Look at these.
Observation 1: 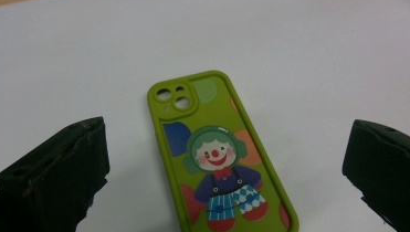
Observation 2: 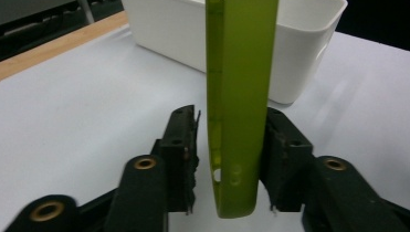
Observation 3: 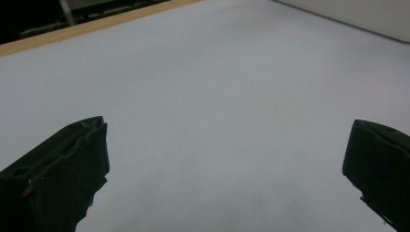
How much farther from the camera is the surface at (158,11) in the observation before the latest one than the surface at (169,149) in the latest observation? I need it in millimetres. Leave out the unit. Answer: 88
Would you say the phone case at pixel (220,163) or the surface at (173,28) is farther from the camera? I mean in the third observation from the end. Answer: surface at (173,28)
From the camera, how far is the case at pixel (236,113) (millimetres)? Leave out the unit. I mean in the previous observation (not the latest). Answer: 72
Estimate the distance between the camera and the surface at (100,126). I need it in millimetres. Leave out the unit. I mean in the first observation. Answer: 82
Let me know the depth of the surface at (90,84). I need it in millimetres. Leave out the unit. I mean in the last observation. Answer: 279
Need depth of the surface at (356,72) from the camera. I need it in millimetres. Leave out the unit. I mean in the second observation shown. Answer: 322
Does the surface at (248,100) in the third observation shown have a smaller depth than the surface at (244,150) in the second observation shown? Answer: no
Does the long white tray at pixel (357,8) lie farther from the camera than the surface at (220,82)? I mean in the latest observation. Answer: yes
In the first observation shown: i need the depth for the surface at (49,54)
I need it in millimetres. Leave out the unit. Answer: 244
